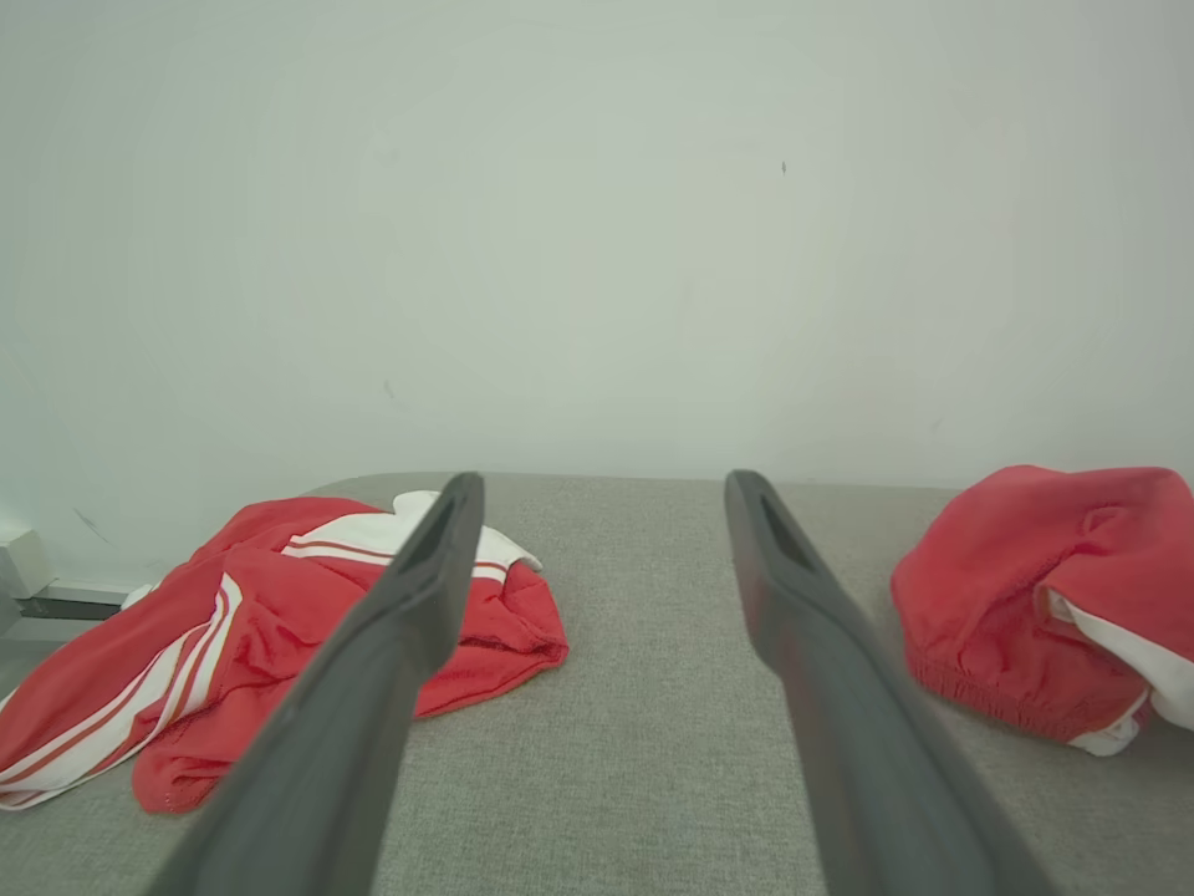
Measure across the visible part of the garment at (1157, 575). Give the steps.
Actual span ≈ 11.8 cm
Endpoints: (1123, 747), (1178, 475)
Apparent span = √((1178 - 1123)² + (747 - 475)²) = 278 px
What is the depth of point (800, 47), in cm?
49.8
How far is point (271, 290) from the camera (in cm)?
62.2
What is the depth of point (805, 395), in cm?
61.9
